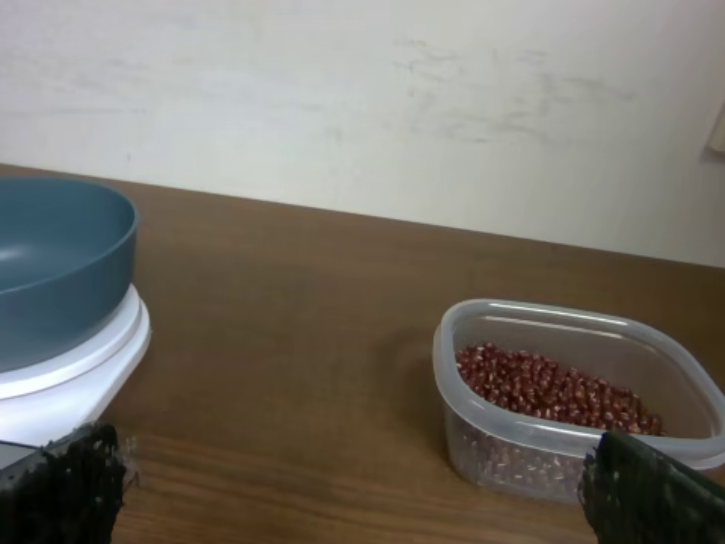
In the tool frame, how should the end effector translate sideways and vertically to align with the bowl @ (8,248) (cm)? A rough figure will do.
left: 26, down: 6
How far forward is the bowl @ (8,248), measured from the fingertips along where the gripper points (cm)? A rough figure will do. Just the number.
26
